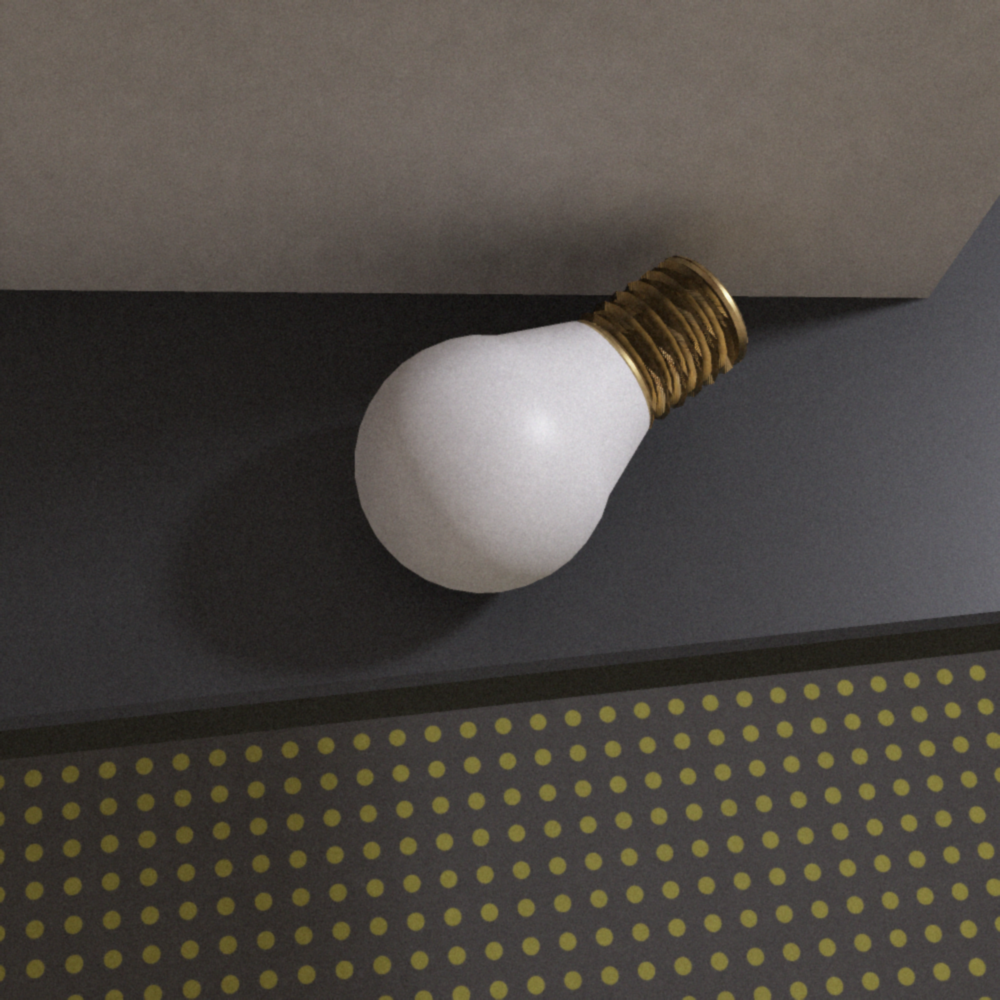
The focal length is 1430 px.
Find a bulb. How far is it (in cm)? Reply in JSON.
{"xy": [534, 428], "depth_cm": 24.8}
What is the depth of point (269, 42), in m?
0.23
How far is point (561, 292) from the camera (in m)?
0.31
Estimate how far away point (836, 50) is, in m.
0.23
